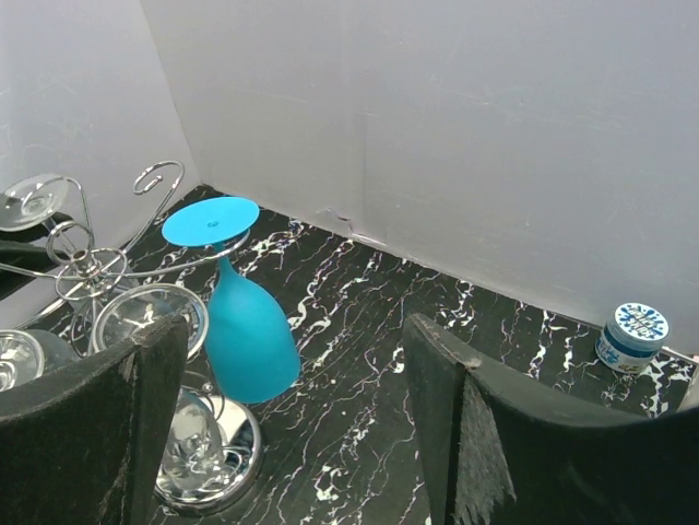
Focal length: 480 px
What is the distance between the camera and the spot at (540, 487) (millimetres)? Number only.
63
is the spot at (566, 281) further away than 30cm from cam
yes
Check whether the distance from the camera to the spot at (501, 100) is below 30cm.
no
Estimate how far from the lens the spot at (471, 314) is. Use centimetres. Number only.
70.7
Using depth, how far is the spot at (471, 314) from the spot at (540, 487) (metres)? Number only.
0.664
